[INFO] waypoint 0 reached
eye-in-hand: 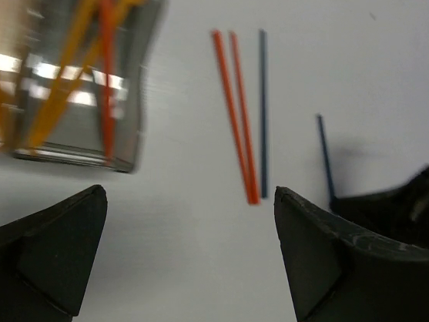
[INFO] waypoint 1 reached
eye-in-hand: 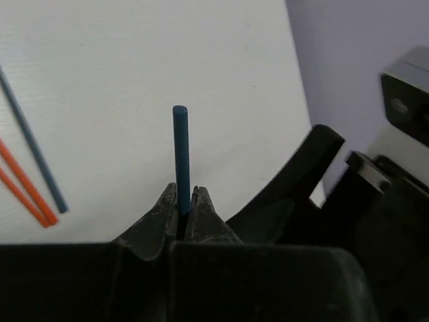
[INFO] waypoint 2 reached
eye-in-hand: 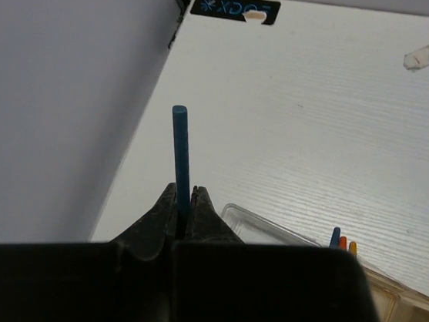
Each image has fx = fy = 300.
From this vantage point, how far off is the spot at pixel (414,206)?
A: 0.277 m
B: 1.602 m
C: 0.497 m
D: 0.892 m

A

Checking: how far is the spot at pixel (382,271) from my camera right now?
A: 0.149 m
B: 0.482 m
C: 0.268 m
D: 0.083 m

C

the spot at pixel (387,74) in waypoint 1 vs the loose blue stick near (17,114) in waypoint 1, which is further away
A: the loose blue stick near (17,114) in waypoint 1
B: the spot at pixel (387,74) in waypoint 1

A

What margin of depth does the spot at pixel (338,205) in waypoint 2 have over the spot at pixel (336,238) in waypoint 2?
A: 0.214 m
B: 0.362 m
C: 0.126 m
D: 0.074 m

D

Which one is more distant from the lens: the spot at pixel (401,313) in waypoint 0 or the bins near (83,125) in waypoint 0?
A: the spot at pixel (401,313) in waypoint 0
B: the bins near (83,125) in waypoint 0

B

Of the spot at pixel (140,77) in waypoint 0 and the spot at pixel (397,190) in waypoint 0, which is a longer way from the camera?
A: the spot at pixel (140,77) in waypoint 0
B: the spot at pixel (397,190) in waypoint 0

B

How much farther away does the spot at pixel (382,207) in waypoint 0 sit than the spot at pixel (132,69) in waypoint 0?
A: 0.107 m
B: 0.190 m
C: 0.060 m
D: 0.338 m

A

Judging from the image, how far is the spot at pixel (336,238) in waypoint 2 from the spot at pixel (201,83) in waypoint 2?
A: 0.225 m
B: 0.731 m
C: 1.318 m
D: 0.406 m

A

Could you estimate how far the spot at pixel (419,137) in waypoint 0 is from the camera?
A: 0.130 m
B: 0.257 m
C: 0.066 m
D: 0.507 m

D

